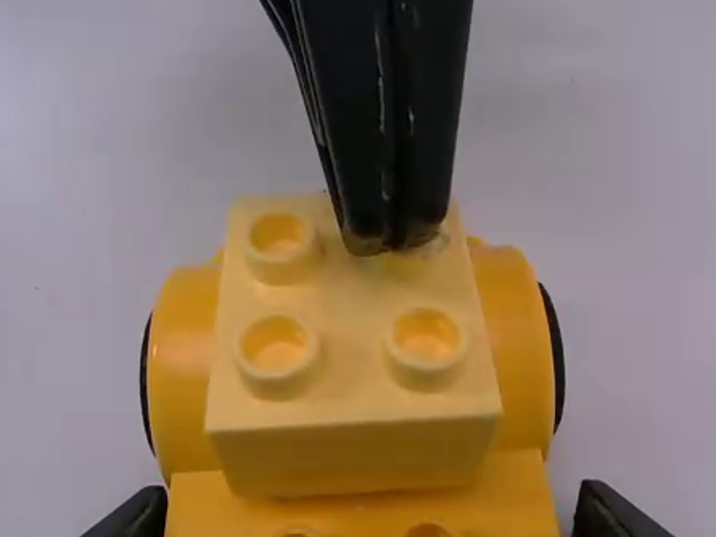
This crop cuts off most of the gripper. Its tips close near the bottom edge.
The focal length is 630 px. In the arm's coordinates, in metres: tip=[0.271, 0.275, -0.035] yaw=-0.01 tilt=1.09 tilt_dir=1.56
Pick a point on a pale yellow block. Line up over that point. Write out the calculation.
Pale yellow block: pixel (353, 380)
Where the gripper would land: (376, 521)
Offset right in the image ≈ -0.002 m
Offset up in the image ≈ 0.004 m
Image right, in the arm's axes = (cos(yaw), sin(yaw)) = (cos(-0.01), sin(-0.01)) = (1.000, -0.010)
Image up, in the arm's axes = (-sin(yaw), cos(yaw)) = (0.010, 1.000)
Move = offset right × image right + offset up × image up = -0.002 × (1.000, -0.010) + 0.004 × (0.010, 1.000) = (-0.002, 0.004) m
Target = tip + move = (0.271, 0.275) + (-0.002, 0.004) = (0.269, 0.279) m
Length of the move = √((-0.002)² + 0.004²) = 0.004 m
Lined up already (within 0.02 m)? 0.004 < 0.02, so yes
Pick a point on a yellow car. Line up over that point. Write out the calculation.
Yellow car: pixel (189, 364)
Where the gripper would land: (376, 521)
Offset right in the image ≈ -0.024 m
Offset up in the image ≈ 0.013 m
Image right, in the arm's axes = (cos(yaw), sin(yaw)) = (cos(-0.01), sin(-0.01)) = (1.000, -0.010)
Image up, in the arm's axes = (-sin(yaw), cos(yaw)) = (0.010, 1.000)
Move = offset right × image right + offset up × image up = -0.024 × (1.000, -0.010) + 0.013 × (0.010, 1.000) = (-0.024, 0.013) m
Target = tip + move = (0.271, 0.275) + (-0.024, 0.013) = (0.247, 0.288) m
Length of the move = √((-0.024)² + 0.013²) = 0.027 m
Lined up already (within 0.02 m)? 0.027 ≥ 0.02, so no
